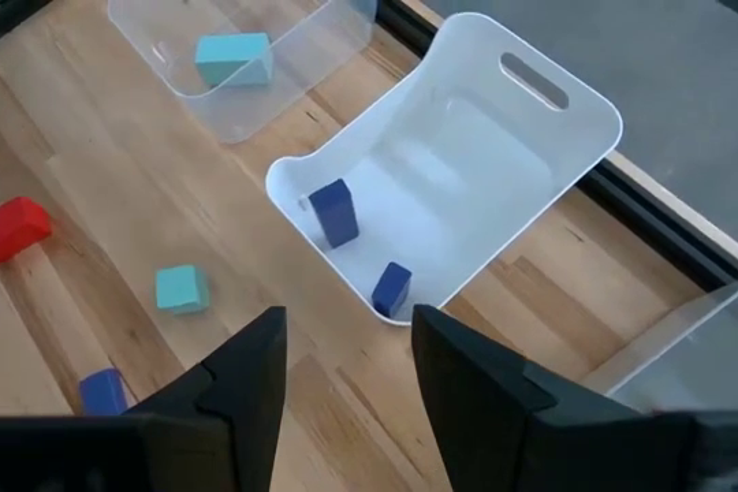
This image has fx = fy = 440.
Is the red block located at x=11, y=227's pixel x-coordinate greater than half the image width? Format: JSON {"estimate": "no"}
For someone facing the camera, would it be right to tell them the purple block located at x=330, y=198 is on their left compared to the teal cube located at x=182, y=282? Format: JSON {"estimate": "yes"}
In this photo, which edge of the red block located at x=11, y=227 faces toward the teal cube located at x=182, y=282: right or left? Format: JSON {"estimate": "right"}
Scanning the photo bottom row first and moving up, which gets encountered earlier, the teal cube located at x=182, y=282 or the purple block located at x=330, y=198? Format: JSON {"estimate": "the teal cube"}
